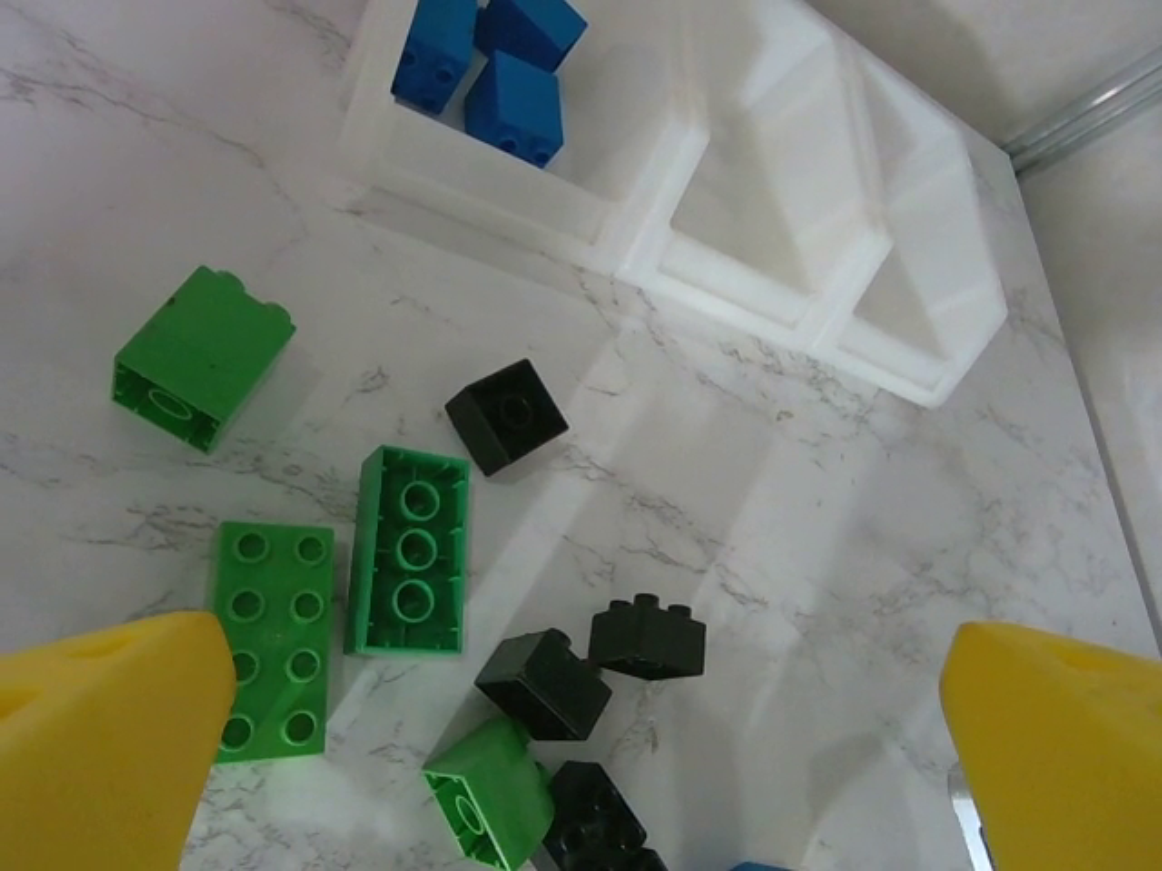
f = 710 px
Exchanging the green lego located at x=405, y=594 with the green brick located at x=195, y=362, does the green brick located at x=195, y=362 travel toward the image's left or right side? right
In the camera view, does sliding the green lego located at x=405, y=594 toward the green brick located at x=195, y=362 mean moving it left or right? left
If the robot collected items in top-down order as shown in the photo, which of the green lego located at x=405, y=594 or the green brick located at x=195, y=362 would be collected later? the green lego
